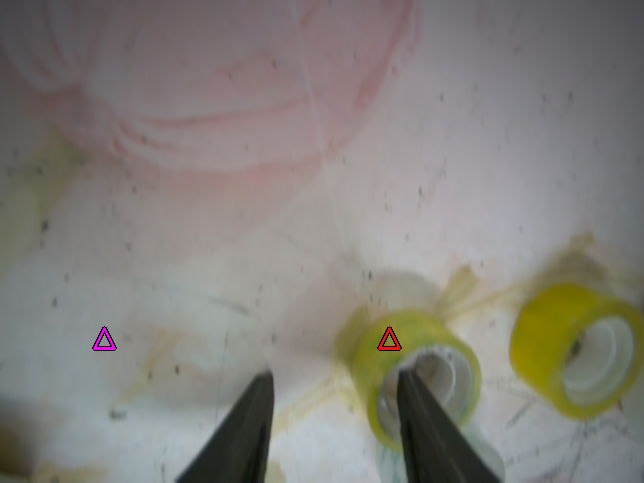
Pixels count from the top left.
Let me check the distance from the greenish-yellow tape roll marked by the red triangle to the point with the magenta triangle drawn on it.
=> 9.0 centimeters.
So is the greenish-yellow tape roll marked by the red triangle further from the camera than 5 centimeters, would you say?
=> Yep.
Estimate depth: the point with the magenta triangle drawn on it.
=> 8.7 centimeters.
